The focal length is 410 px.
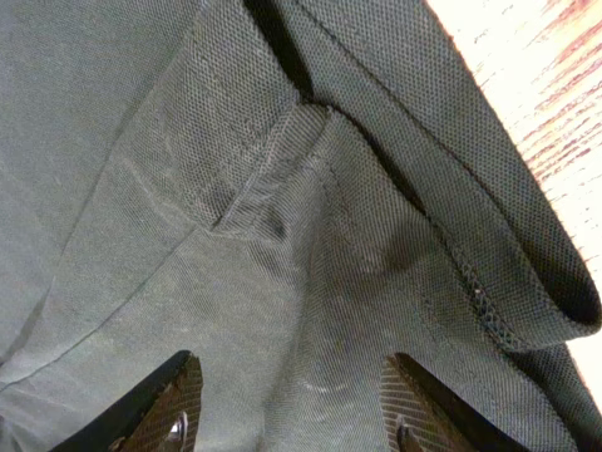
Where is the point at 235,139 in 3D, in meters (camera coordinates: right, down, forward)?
(-0.019, -0.024, 0.115)

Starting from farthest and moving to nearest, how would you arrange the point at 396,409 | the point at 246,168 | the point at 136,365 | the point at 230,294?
the point at 136,365 → the point at 230,294 → the point at 246,168 → the point at 396,409

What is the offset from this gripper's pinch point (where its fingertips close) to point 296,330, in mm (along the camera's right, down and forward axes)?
(1, 4, 55)

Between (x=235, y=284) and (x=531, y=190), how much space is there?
101 mm

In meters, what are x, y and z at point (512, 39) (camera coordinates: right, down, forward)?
(0.044, -0.038, 0.084)

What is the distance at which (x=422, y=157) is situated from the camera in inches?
4.00

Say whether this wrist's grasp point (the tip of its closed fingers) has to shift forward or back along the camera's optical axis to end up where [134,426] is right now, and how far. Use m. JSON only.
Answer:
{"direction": "back", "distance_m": 0.035}

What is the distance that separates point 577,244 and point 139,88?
0.130 metres

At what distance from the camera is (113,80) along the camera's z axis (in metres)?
0.128

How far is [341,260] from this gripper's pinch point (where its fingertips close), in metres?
0.041

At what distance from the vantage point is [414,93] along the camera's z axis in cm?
9.6

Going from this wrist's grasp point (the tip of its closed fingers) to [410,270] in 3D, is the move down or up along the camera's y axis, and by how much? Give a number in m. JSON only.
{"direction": "up", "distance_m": 0.022}

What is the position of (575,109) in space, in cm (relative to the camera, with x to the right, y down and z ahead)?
(5.8, -2.4, 8.6)

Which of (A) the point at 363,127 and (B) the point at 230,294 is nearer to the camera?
(A) the point at 363,127

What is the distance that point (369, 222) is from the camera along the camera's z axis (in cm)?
11.4

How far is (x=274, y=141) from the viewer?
110mm

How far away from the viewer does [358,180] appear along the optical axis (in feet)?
0.358

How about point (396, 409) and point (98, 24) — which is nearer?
point (396, 409)

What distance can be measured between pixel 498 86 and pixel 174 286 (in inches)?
5.22

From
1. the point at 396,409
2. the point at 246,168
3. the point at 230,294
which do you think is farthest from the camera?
the point at 230,294

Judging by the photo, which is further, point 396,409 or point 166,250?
point 166,250

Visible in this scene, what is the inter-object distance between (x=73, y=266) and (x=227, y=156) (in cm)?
11.9

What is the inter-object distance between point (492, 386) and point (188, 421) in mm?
88

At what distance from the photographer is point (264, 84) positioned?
0.104 metres

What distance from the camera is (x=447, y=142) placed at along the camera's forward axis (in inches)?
3.89

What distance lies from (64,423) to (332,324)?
10.90 inches

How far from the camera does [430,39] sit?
90 mm
